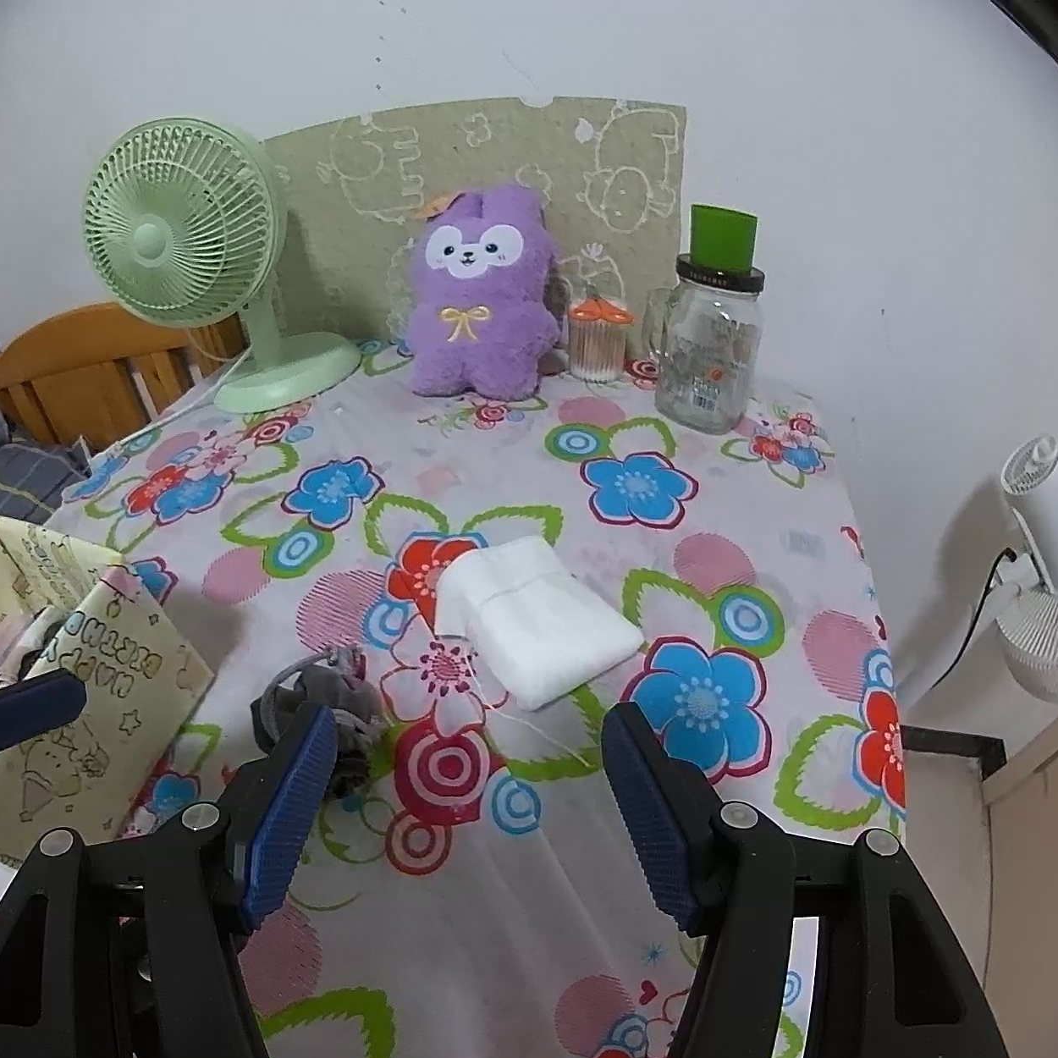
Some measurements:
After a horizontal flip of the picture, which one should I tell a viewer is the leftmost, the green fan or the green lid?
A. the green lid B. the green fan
A. the green lid
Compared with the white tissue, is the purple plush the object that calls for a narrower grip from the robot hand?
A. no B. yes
A. no
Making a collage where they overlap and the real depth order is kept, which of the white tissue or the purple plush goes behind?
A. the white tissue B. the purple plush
B. the purple plush
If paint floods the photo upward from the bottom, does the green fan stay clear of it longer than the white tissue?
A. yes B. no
A. yes
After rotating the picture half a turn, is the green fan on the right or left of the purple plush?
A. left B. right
B. right
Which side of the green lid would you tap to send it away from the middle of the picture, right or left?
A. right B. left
B. left
